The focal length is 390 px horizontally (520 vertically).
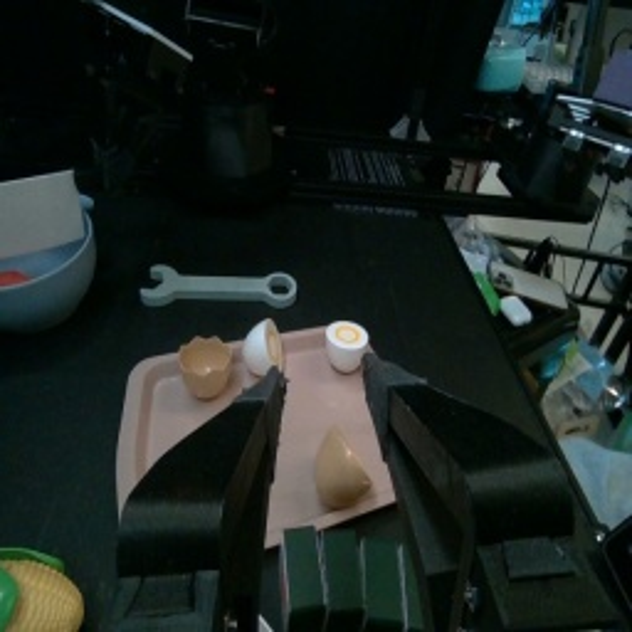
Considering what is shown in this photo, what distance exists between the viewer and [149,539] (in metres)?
0.07

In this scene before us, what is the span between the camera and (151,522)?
70mm

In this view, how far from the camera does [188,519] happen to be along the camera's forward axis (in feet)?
0.23

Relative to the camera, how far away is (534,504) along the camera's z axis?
7.2cm

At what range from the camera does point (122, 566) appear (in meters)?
0.07

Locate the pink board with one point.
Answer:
(166, 425)

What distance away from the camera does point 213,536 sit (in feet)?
0.23
